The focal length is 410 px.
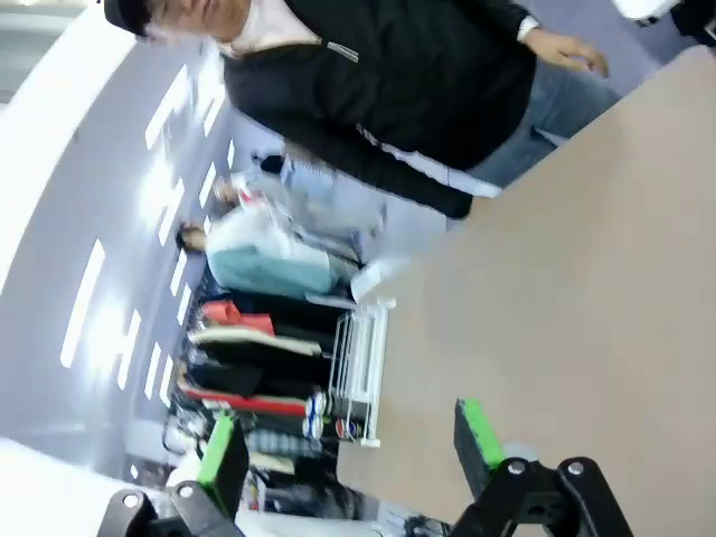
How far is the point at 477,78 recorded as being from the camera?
1.997 feet

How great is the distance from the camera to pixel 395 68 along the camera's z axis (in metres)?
0.60

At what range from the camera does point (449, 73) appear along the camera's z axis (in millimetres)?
603

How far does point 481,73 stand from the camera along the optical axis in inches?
23.71
